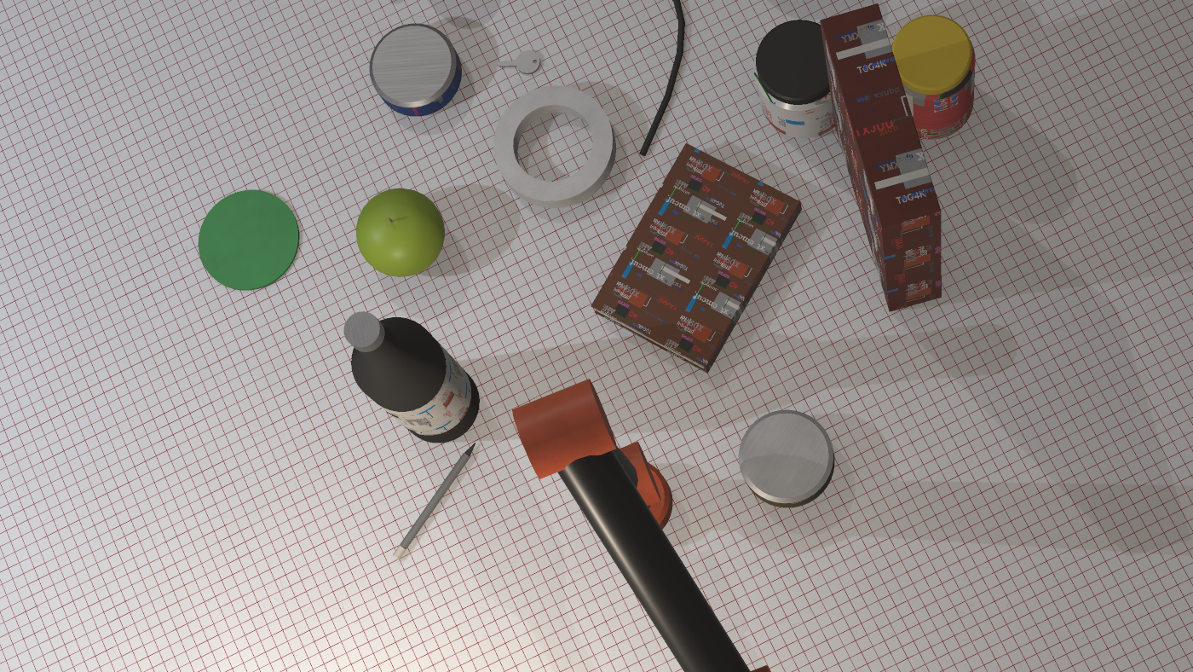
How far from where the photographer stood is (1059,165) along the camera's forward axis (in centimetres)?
212.9

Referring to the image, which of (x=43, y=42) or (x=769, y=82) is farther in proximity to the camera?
(x=43, y=42)

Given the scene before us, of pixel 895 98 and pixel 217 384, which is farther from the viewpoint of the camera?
pixel 217 384

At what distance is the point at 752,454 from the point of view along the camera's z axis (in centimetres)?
207.4

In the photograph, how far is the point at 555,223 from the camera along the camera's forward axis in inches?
86.09

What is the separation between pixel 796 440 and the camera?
2.071m

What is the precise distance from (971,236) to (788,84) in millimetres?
225

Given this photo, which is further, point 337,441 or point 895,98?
point 337,441

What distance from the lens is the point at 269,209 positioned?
2227 millimetres

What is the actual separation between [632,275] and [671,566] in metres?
0.470

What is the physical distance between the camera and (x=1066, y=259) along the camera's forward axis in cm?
210.8

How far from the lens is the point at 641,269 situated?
2.138 m

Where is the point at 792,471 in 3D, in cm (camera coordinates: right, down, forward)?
(17.5, 12.1, 206.5)

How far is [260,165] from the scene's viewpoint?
2.244 m

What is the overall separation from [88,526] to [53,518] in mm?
36

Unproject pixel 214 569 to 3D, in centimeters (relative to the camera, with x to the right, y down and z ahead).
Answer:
(-35.7, 21.7, 215.8)

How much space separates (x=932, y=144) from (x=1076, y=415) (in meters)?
0.286
